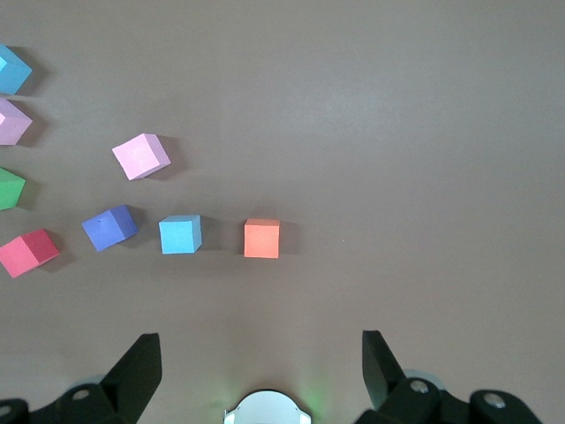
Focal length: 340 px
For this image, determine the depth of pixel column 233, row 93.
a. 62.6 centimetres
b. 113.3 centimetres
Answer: a
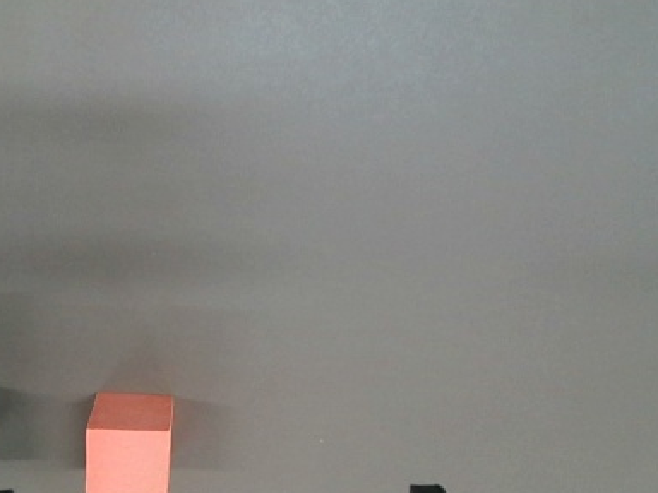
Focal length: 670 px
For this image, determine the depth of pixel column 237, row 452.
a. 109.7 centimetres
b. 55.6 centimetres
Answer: b
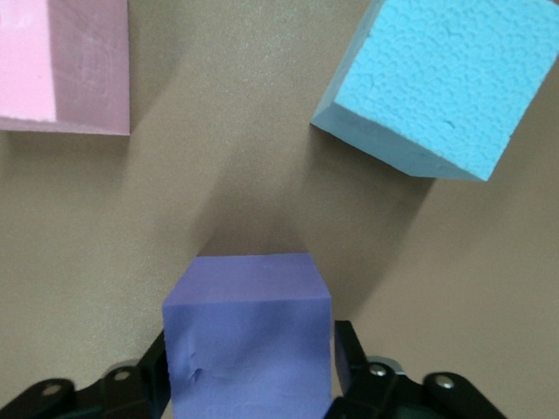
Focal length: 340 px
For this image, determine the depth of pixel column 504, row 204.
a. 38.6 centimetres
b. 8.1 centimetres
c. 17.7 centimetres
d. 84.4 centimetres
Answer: c
